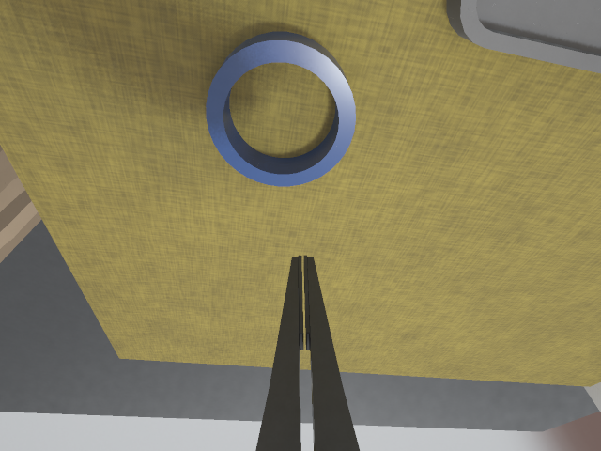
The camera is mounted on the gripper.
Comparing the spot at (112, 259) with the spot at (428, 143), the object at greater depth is the spot at (112, 259).
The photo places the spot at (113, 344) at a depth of 0.455 m.
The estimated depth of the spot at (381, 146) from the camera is 0.233 m.
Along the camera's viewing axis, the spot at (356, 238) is 0.303 m out.
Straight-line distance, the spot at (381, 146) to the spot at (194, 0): 0.155 m.
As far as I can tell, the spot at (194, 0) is 0.170 m from the camera.
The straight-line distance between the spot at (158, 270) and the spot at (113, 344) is 0.220 m.
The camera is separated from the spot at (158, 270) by 0.335 m.
